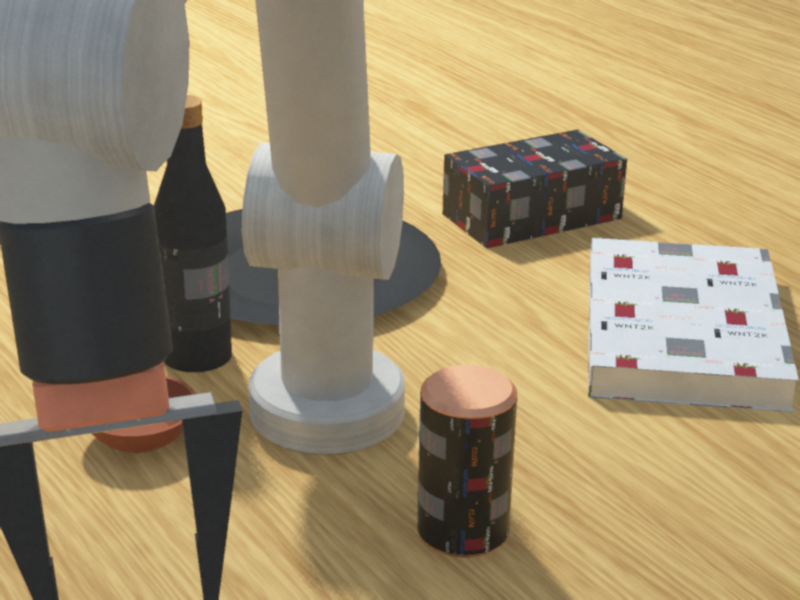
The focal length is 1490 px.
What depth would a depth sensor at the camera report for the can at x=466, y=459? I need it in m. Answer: 1.00
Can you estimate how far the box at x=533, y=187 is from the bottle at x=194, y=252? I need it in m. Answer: 0.41
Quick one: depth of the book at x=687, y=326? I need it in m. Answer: 1.28
